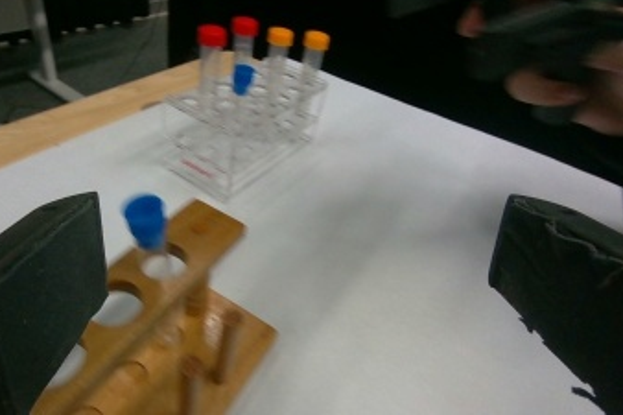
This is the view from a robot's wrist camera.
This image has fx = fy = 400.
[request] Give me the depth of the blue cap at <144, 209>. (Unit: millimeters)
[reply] About 160 millimeters.
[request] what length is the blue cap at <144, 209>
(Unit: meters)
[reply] About 0.022 meters.
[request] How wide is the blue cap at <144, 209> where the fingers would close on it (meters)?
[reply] About 0.015 meters.
